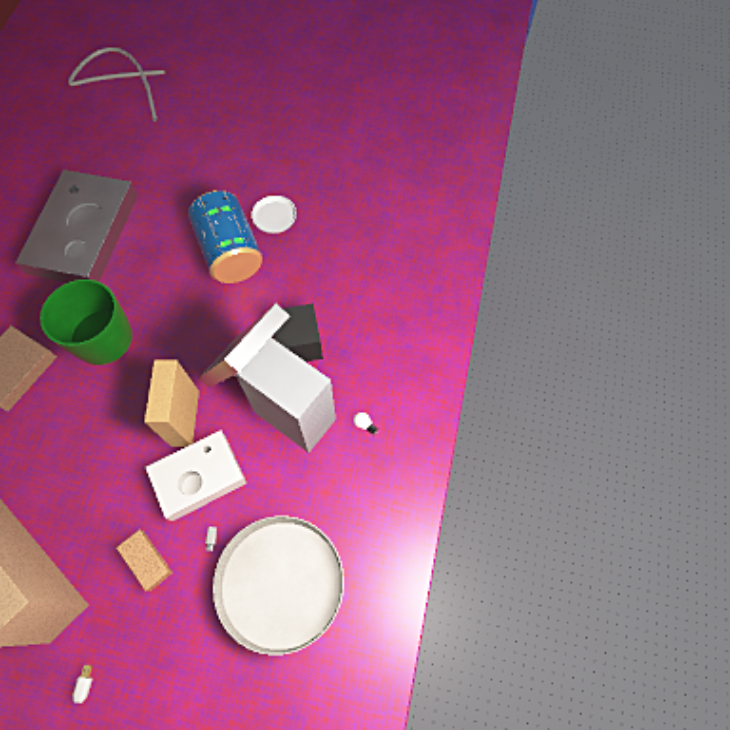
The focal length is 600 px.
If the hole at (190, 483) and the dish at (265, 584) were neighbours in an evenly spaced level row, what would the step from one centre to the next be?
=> 16cm
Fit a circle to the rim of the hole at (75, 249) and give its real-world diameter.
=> 3cm
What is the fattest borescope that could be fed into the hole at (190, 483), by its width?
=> 3cm
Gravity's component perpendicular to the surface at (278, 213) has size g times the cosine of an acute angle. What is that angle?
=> 1 degree
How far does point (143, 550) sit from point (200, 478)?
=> 10cm
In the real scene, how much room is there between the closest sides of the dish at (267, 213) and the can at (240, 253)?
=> 2cm
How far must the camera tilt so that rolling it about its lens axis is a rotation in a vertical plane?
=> 67 degrees
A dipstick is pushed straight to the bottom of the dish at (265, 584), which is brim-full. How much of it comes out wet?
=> 3cm
